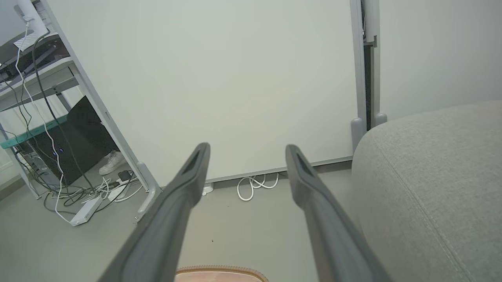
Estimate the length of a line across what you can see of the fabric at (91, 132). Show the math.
Real span ~ 42.0 cm
Endpoints: (75, 106), (104, 154)
Span in the image = sqrt((104 - 75)**2 + (154 - 106)**2) = 56 px
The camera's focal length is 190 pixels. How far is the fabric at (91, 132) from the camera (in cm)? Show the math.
Distance = focal length * real span / span in the image = 190 * 42.0 / 56 = 142.5 cm
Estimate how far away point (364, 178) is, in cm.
39.5
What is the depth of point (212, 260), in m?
0.63
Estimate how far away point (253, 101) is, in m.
0.70
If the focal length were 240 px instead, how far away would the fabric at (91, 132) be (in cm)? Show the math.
Distance = focal length * real span / span in the image = 240 * 42.0 / 56 = 180.0 cm
